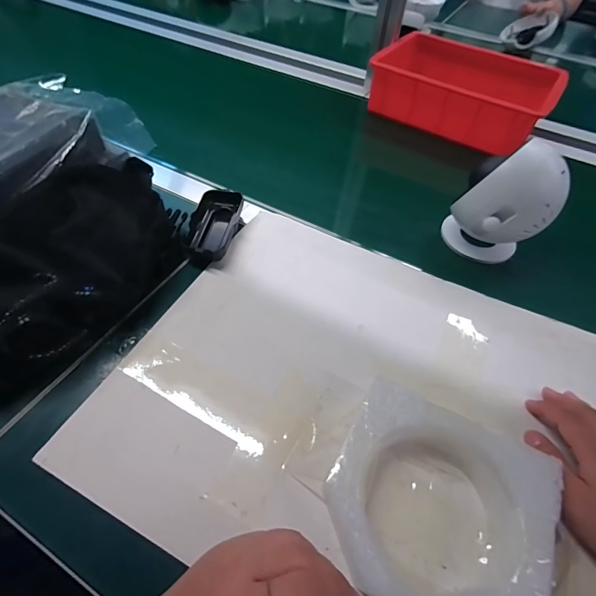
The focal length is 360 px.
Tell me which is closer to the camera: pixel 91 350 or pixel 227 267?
pixel 91 350

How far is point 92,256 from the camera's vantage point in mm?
346

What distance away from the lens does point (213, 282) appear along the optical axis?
39.5cm

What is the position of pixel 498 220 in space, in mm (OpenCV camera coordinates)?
(215, -83, 381)

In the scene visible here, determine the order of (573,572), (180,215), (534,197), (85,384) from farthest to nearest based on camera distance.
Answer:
(180,215) → (534,197) → (85,384) → (573,572)

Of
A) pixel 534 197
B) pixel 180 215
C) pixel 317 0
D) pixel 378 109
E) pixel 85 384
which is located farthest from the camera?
pixel 317 0

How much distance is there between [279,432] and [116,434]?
5.27 inches

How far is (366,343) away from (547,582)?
0.685 feet

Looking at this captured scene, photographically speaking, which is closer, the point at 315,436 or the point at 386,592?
the point at 386,592

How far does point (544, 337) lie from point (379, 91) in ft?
1.574

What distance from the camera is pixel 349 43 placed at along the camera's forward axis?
1.118m

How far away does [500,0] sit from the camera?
45.10 inches

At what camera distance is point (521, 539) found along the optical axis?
23.4cm

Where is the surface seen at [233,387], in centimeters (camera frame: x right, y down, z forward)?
(-5.9, 8.1, 32.6)

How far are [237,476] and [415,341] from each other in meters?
0.212

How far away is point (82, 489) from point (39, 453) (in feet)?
0.163

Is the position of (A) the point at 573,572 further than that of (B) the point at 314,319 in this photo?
No

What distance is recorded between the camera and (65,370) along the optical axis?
324 millimetres

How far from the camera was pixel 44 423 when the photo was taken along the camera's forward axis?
29.5cm

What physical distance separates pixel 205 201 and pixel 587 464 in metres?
0.451

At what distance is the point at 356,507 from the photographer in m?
0.238

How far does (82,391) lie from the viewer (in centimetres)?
31.4

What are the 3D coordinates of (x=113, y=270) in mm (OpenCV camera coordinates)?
(-181, -27, 351)
